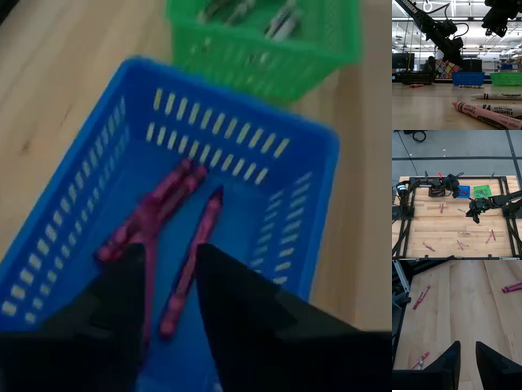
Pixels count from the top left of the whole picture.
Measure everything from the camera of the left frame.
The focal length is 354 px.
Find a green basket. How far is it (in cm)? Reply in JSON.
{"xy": [264, 44], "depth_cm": 19.4}
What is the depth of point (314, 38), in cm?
24.5
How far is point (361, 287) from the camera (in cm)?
19.7
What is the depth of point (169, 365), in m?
0.172
